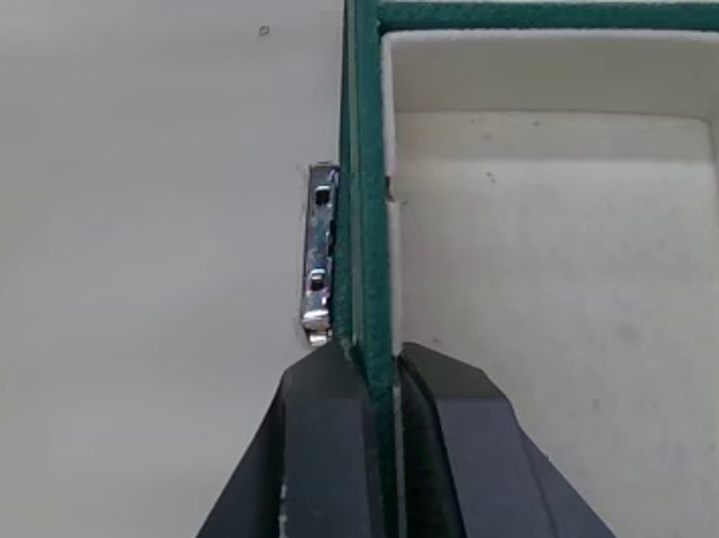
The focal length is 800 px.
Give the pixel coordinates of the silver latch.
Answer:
(316, 245)

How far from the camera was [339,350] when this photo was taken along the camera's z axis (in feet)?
0.288

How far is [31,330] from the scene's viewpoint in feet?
0.661

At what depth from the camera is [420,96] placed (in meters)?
0.125

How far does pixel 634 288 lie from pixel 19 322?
6.07 inches

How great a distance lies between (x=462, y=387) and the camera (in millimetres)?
79

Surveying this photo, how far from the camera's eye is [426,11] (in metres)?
0.116

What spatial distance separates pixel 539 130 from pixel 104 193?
0.134 m

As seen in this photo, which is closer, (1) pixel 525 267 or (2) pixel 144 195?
(1) pixel 525 267

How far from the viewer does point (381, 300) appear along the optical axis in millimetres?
92

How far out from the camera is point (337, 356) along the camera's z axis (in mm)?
86

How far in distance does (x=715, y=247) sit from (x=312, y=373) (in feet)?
0.245

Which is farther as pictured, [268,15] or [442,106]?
[268,15]

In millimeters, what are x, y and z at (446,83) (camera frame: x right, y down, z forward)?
(13, -28, 124)

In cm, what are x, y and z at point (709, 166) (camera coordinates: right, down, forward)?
(5.4, -1.6, 12.7)

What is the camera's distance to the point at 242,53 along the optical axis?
0.772 feet

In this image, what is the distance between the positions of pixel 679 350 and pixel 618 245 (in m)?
0.018

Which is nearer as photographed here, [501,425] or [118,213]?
[501,425]
